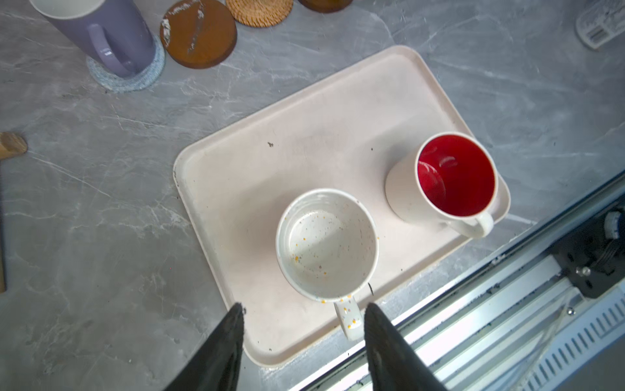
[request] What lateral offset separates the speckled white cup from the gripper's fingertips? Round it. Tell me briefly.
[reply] For the speckled white cup: 1 in to the right.
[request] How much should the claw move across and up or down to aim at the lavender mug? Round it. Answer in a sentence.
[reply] Move 9 in to the left and 5 in up to align with the lavender mug.
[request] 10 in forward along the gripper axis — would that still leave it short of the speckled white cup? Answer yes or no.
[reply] no
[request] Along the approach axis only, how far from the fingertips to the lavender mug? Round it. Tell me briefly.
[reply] 9 in more.
